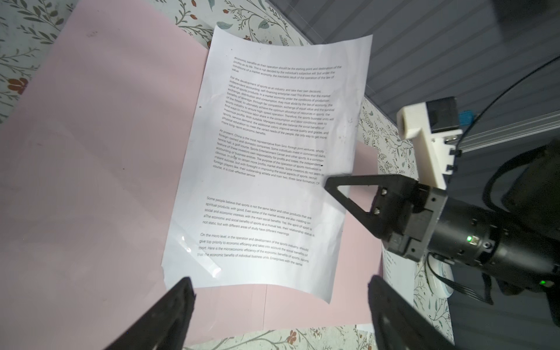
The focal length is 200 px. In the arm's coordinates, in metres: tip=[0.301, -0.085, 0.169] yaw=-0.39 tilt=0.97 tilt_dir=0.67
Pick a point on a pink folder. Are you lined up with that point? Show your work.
Pink folder: pixel (94, 133)
Where the gripper would land if it went straight down: (193, 267)
Error right in the picture ≈ -0.106 m
Error up in the picture ≈ 0.115 m
Picture right, in the arm's axes = (cos(yaw), sin(yaw)) = (cos(-0.39), sin(-0.39)) = (0.925, -0.380)
Picture up, in the arm's axes = (-sin(yaw), cos(yaw)) = (0.380, 0.925)
Move = error right * picture right + error up * picture up = -0.106 * (0.925, -0.380) + 0.115 * (0.380, 0.925) = (-0.054, 0.147) m
New position = tip + move = (0.301, -0.085) + (-0.054, 0.147) = (0.247, 0.062) m
Length of the move = sqrt((-0.054)^2 + 0.147^2) = 0.157 m
Lined up (within 0.02 m)? 0.157 >= 0.02, so no
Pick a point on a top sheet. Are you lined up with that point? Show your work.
Top sheet: pixel (255, 227)
Where the gripper would land if it went straight down: (193, 267)
Error right in the picture ≈ 0.069 m
Error up in the picture ≈ 0.042 m
Picture right, in the arm's axes = (cos(yaw), sin(yaw)) = (cos(-0.39), sin(-0.39)) = (0.925, -0.380)
Picture up, in the arm's axes = (-sin(yaw), cos(yaw)) = (0.380, 0.925)
Move = error right * picture right + error up * picture up = 0.069 * (0.925, -0.380) + 0.042 * (0.380, 0.925) = (0.080, 0.013) m
New position = tip + move = (0.301, -0.085) + (0.080, 0.013) = (0.381, -0.072) m
Length of the move = sqrt(0.080^2 + 0.013^2) = 0.081 m
Lined up (within 0.02 m)? 0.081 >= 0.02, so no
